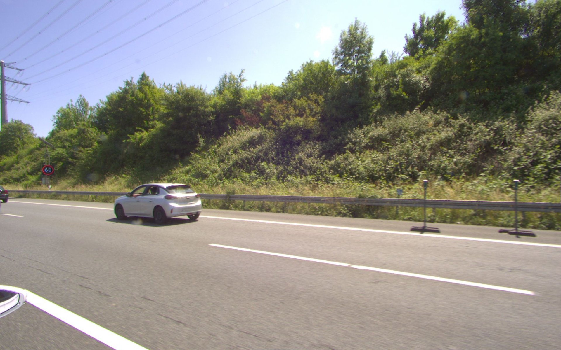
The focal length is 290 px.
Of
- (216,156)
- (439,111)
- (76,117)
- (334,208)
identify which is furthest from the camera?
(76,117)

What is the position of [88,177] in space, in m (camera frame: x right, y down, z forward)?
(-21.78, -0.36, 32.47)

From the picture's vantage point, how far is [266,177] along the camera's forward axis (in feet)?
63.3

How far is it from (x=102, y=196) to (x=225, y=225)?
19.6 meters

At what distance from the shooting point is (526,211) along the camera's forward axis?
373 inches

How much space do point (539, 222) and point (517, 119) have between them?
329 inches

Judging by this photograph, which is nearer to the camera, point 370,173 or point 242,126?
point 370,173

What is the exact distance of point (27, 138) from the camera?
198 ft

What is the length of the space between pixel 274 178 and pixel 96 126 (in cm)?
3493

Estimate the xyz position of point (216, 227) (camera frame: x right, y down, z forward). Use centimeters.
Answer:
(-216, 150, 957)

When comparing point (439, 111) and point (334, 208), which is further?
point (439, 111)

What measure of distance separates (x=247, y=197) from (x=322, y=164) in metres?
6.21

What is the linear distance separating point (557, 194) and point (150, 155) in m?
30.6

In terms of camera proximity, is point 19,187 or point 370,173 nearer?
point 370,173

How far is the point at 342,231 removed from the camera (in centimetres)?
877

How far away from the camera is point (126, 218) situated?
11.3m

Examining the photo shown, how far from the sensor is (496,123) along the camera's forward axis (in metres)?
14.7

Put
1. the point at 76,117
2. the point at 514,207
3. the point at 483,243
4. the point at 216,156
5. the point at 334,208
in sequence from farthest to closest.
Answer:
the point at 76,117
the point at 216,156
the point at 334,208
the point at 514,207
the point at 483,243

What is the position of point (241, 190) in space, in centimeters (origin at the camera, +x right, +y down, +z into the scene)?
(-256, 62, 1854)

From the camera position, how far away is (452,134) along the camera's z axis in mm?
15399

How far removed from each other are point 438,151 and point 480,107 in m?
4.99

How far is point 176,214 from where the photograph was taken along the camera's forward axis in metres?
9.93

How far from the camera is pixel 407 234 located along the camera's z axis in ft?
27.0
